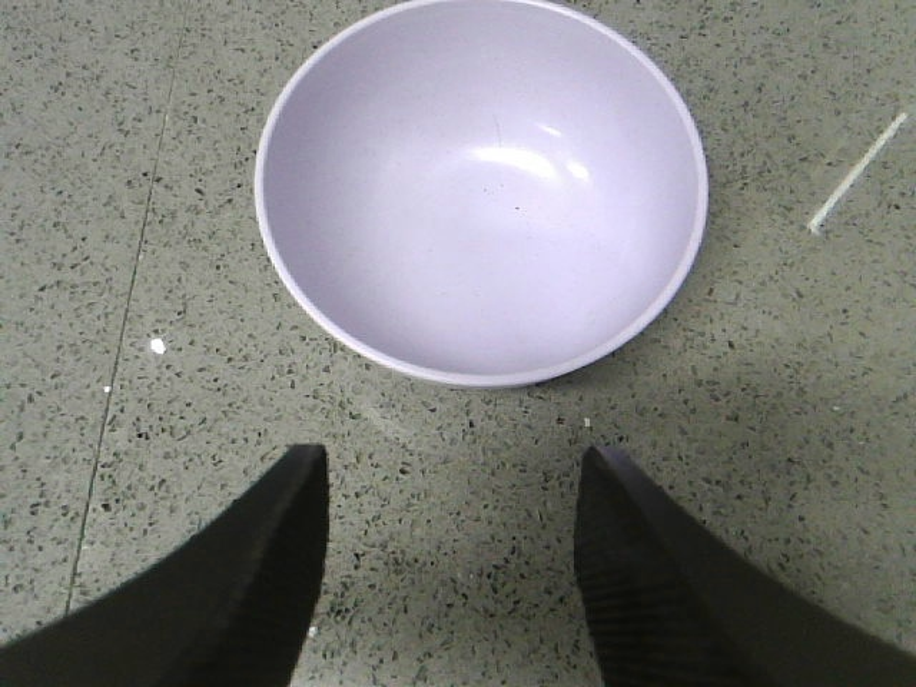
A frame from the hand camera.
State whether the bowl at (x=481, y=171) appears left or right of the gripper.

right

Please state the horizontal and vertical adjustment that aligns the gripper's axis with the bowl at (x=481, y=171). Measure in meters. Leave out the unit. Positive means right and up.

(0.011, 0.028)

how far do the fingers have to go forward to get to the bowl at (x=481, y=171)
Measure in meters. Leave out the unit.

0.166

